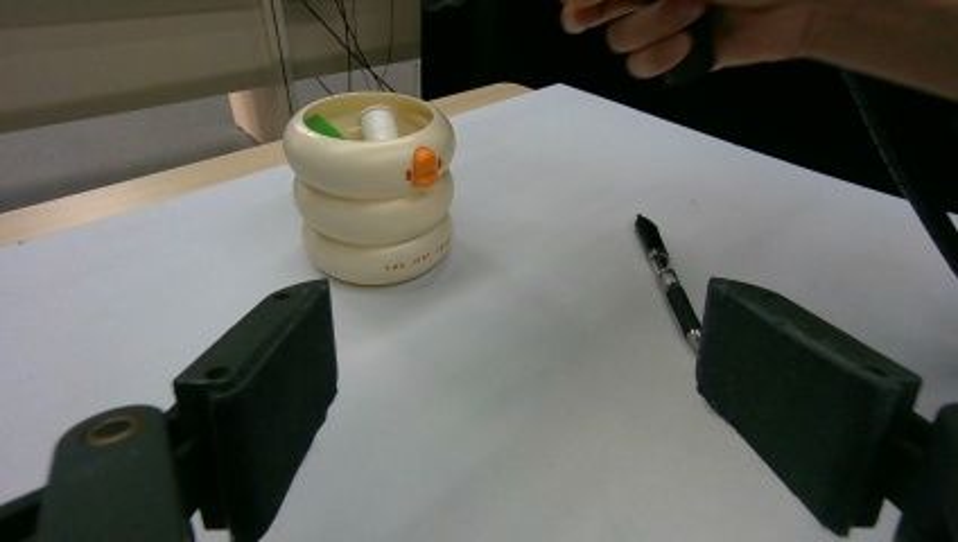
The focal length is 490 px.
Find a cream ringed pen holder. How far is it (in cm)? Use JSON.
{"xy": [364, 120], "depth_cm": 32.5}
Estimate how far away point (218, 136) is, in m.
2.07
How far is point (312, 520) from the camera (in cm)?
20.3
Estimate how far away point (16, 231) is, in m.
0.38
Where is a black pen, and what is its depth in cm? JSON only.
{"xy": [647, 231], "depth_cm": 37.9}
